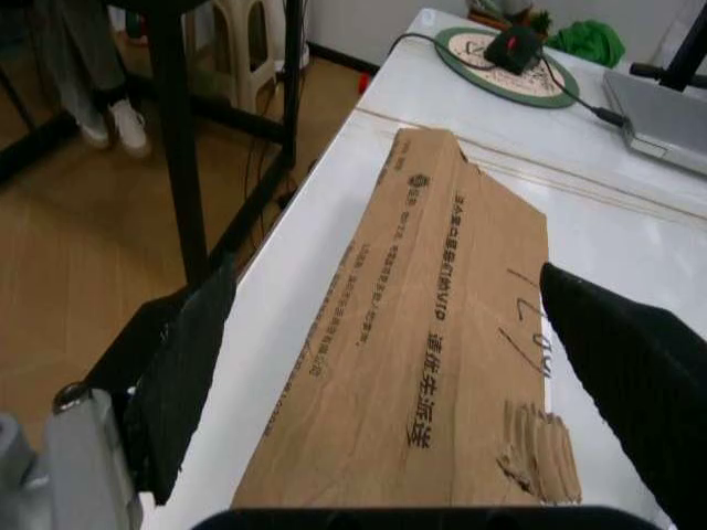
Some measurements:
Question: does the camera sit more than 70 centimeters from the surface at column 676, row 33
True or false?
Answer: true

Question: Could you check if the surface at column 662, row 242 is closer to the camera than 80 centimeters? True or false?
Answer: true

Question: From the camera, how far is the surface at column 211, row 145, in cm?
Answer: 167.0 centimeters

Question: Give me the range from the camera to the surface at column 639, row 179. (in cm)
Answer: 39.8 centimeters

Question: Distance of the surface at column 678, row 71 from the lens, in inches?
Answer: 52.0 inches

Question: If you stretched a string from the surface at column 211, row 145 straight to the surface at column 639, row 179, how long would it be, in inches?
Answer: 64.6 inches

